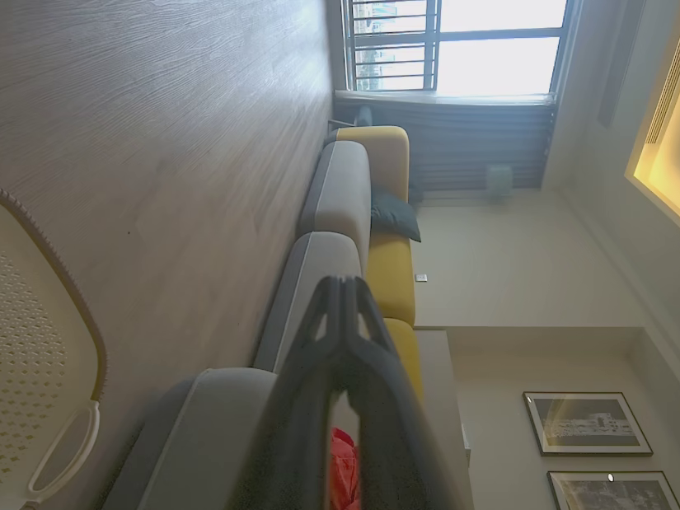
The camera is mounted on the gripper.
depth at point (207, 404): 29.8 inches
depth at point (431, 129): 154.9 inches
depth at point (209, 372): 33.1 inches
